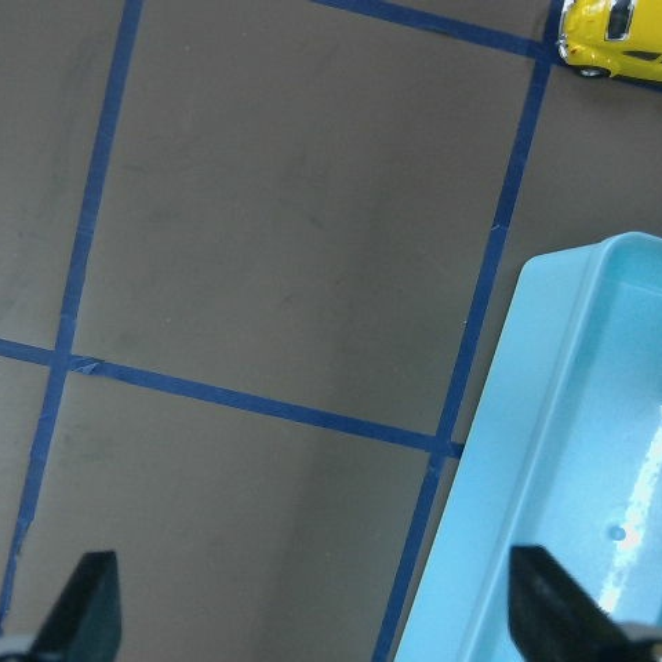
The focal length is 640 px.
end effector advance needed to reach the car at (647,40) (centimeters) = 20.0
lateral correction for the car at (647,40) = right
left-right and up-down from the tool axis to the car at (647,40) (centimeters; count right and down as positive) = (19.1, -19.1)
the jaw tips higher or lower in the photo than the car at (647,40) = lower
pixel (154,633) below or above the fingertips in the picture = below
